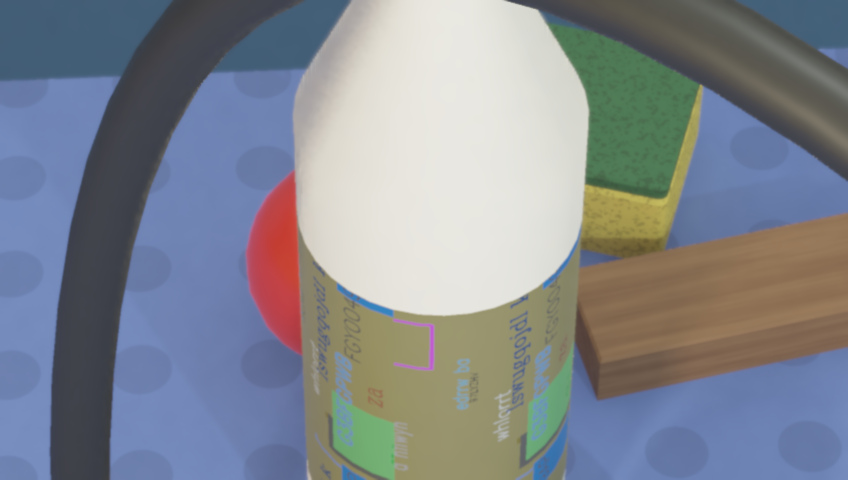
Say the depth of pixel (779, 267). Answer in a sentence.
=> From the lens, pixel (779, 267) is about 992 mm away.
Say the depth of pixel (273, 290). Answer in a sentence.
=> From the lens, pixel (273, 290) is about 957 mm away.
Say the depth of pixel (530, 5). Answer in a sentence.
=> From the lens, pixel (530, 5) is about 535 mm away.
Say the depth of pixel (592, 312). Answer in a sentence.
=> From the lens, pixel (592, 312) is about 980 mm away.
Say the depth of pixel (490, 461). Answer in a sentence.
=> From the lens, pixel (490, 461) is about 867 mm away.
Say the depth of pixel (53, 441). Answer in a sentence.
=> From the lens, pixel (53, 441) is about 768 mm away.
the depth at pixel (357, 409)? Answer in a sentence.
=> In camera coordinates, pixel (357, 409) has a depth of 856 mm.
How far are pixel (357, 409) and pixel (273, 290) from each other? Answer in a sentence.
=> The Euclidean distance from pixel (357, 409) to pixel (273, 290) measures 110 mm.
